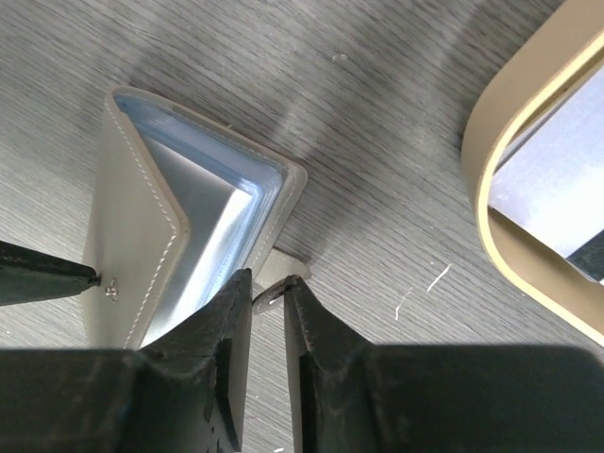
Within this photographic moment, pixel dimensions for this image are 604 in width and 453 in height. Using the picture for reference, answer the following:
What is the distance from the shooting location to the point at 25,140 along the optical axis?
6.76 inches

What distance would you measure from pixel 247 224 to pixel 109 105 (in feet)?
0.203

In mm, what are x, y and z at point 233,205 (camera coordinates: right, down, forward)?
(-24, -7, 139)

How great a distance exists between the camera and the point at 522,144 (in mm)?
125

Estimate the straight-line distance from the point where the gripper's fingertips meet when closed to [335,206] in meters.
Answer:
0.041

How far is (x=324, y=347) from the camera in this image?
3.17 inches

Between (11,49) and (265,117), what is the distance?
0.104m

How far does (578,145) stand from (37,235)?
9.09 inches

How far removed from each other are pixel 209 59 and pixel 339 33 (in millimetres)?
46

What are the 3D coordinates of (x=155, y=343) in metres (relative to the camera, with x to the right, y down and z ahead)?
(-0.030, 0.024, 0.082)

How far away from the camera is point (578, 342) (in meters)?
0.178

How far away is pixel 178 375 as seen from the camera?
0.141 ft

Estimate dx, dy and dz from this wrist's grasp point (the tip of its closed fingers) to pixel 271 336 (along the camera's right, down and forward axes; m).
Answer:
(-0.003, 0.037, 0.060)

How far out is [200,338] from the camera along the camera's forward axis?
0.084 m

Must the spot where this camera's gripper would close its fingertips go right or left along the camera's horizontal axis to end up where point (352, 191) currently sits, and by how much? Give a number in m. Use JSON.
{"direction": "right", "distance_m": 0.032}

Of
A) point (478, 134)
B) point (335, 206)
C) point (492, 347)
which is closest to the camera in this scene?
point (492, 347)

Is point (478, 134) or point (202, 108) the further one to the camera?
point (202, 108)

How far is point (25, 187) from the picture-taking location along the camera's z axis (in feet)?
0.609

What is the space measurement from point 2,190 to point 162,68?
0.369 feet

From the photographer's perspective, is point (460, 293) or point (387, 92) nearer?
point (387, 92)

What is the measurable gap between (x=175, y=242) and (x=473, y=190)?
0.080 metres

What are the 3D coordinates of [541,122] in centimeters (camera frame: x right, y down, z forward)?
(6.9, -3.0, 12.2)

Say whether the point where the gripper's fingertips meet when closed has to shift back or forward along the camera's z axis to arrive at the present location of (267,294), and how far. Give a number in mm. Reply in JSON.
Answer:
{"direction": "forward", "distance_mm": 41}

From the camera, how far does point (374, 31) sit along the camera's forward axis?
130 mm

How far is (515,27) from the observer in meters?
0.123

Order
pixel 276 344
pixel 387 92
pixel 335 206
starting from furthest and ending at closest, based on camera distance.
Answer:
pixel 276 344
pixel 335 206
pixel 387 92

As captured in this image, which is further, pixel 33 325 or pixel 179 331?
pixel 33 325
